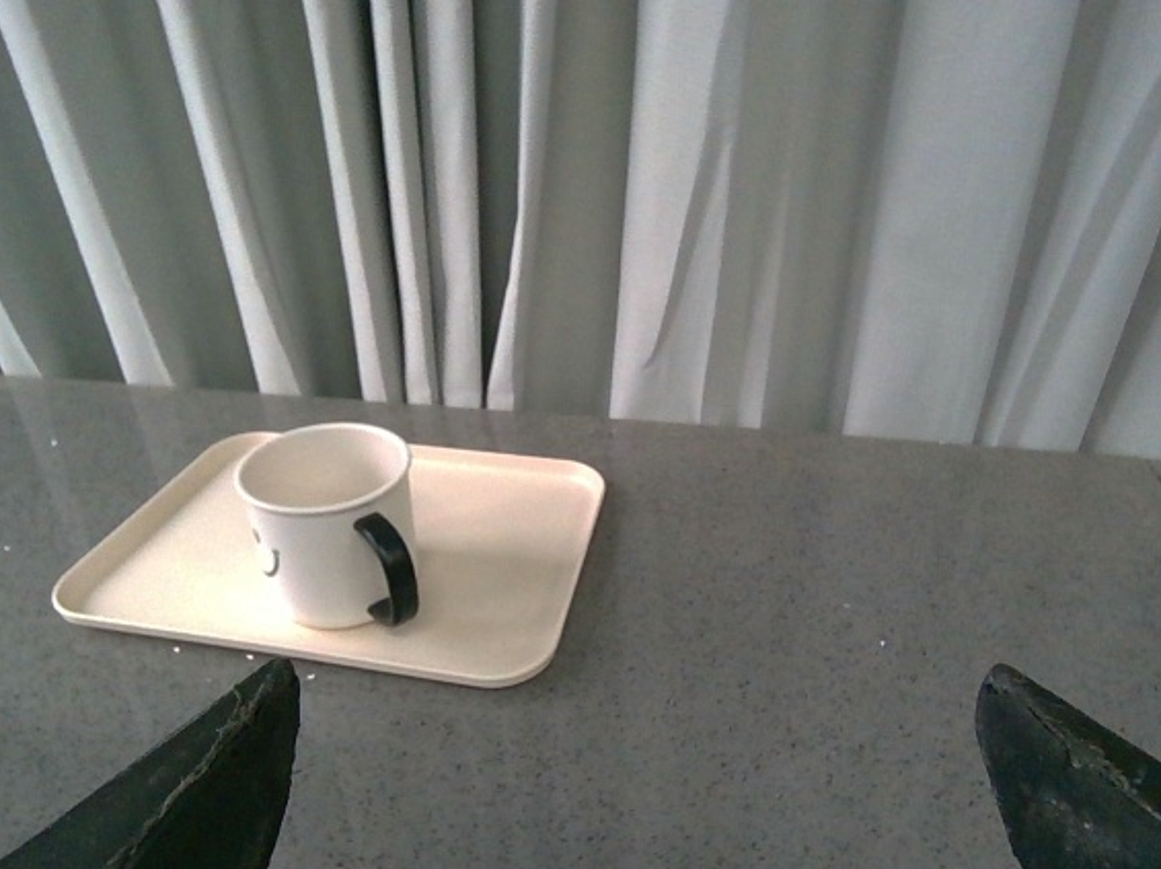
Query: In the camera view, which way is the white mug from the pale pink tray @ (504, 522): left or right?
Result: left
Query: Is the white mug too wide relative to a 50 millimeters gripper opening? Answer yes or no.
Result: yes
